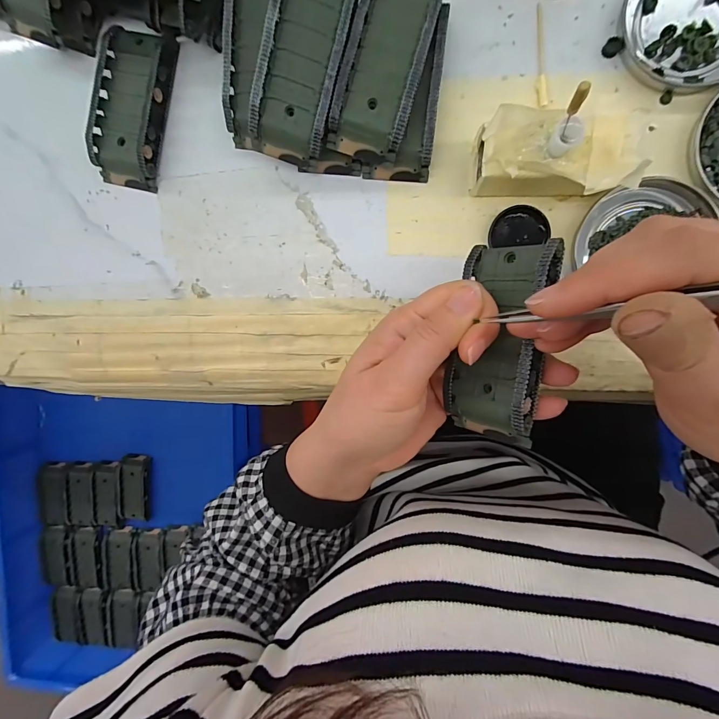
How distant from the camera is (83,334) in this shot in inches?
10.78

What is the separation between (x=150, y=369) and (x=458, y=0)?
1.034 ft

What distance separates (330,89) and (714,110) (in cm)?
21.9

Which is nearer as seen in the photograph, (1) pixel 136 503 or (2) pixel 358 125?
(2) pixel 358 125

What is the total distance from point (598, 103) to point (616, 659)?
0.261 m

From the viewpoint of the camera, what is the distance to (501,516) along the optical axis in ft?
0.682

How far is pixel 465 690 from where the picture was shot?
0.141 meters

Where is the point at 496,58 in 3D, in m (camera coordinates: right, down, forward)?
(0.085, -0.187, 0.227)

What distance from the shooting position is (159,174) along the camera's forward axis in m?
0.261

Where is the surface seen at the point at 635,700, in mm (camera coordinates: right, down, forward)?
(105, 129, 139)

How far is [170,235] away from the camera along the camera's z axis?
266 millimetres

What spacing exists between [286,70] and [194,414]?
1.599ft

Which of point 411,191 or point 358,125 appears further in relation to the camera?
point 411,191

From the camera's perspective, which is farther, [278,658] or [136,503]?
[136,503]

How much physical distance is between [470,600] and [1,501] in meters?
0.655

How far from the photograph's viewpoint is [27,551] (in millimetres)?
549

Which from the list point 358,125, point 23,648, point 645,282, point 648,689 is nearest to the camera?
point 645,282

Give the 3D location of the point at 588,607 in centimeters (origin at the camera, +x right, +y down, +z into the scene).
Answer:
(10.1, 10.9, 16.2)

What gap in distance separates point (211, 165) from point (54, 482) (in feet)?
1.858

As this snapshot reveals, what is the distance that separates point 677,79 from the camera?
21.4cm

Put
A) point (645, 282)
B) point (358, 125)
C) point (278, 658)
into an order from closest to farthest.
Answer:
point (645, 282) < point (278, 658) < point (358, 125)

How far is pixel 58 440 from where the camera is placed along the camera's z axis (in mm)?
575

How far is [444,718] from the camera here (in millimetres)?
134
